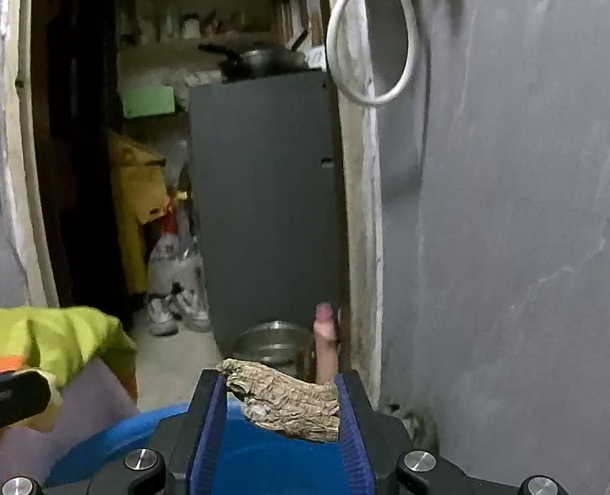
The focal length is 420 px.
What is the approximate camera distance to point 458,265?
2.339 ft

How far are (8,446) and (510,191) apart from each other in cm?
62.3

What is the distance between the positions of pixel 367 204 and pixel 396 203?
6.1 cm

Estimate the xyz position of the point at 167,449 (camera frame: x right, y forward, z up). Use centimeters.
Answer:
(-3.0, 8.1, -4.4)

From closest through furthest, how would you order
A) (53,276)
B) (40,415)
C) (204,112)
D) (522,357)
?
(40,415) → (522,357) → (53,276) → (204,112)

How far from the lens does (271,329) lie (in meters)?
1.137

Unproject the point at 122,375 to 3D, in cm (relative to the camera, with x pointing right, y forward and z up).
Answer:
(-18.8, 38.8, -13.2)

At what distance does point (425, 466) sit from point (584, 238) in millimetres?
446

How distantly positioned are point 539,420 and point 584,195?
1.017ft

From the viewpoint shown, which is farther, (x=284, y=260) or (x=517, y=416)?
(x=284, y=260)

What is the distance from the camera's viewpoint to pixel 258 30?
1.865 meters

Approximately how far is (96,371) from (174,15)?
1.998 m

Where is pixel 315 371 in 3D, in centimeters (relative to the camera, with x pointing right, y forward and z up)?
(3.2, 109.3, -33.5)

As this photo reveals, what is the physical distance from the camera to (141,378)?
1190 millimetres

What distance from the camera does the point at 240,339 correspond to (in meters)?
1.145

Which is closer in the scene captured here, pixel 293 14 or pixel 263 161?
pixel 263 161

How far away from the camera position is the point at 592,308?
0.392 metres

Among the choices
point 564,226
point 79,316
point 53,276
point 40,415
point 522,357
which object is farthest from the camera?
point 53,276

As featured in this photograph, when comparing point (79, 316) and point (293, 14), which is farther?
point (293, 14)

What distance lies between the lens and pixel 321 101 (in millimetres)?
1152

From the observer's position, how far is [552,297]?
0.464 meters

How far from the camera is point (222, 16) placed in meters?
1.833

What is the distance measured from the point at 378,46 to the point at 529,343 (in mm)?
607
